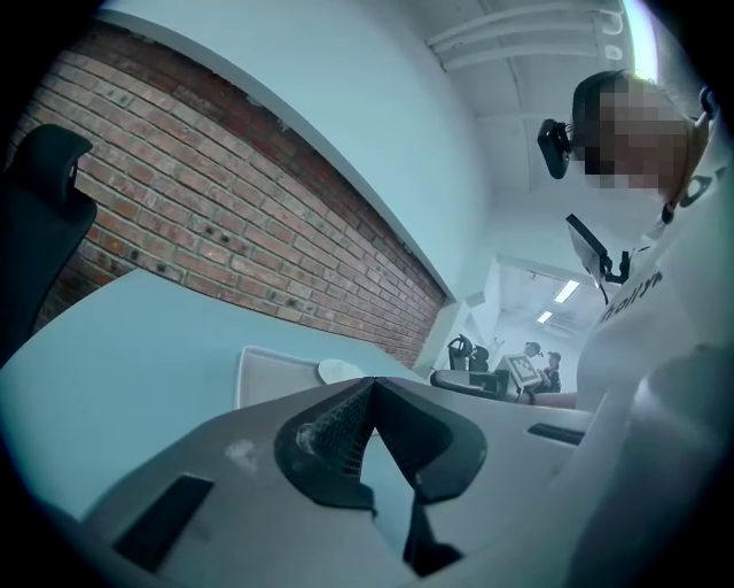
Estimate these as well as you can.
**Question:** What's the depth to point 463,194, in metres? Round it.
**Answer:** 1.24 m

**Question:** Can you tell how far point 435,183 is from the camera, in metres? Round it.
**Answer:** 0.94 m

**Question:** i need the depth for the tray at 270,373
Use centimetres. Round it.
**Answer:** 31 cm

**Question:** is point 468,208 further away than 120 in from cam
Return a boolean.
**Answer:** false

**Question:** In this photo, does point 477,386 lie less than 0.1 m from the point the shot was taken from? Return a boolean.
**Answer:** false

